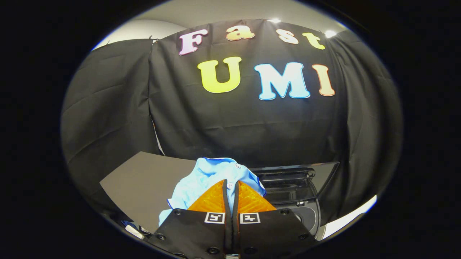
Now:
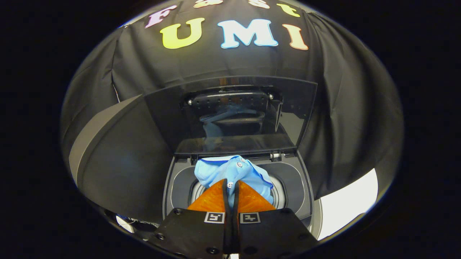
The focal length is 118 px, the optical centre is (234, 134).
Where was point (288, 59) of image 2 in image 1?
[317, 109]
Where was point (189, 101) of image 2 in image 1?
hidden
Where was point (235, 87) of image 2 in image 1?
[289, 173]
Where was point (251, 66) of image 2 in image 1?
[285, 120]
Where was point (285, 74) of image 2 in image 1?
[313, 125]
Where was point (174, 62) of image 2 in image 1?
[215, 109]
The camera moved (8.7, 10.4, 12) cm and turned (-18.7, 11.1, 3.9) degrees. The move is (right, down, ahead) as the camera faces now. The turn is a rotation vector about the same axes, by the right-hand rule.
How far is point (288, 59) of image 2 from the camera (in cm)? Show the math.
In image 1: (317, 109)
Lens distortion: too large to triangulate
Depth ≈ 56.9 cm
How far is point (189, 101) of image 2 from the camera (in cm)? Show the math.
In image 1: hidden, so can't triangulate
Depth ≈ 20.3 cm
